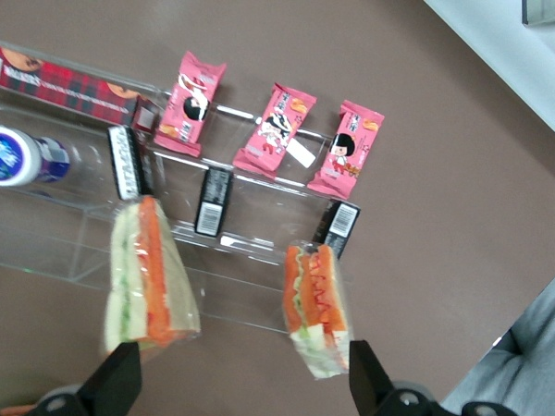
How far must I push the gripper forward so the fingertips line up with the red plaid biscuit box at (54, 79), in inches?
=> Roughly 9.7 inches.
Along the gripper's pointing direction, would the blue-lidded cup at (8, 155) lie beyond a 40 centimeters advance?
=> no
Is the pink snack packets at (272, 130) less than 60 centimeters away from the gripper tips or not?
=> yes
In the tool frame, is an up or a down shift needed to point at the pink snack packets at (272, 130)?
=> In the gripper frame, the vertical direction toward the pink snack packets at (272, 130) is up.
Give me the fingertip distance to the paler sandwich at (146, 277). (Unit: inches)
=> Around 6.8 inches to the paler sandwich at (146, 277).
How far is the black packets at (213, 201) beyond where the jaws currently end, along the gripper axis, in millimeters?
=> The black packets at (213, 201) is 224 millimeters ahead.
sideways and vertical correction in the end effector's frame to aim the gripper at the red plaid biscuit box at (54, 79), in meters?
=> Go 0.223 meters to the left and 0.176 meters up.
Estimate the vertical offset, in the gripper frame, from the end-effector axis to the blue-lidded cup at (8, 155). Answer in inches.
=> The TCP, moving up or down in the gripper frame to center on the blue-lidded cup at (8, 155), needs to go 3.6 inches up.
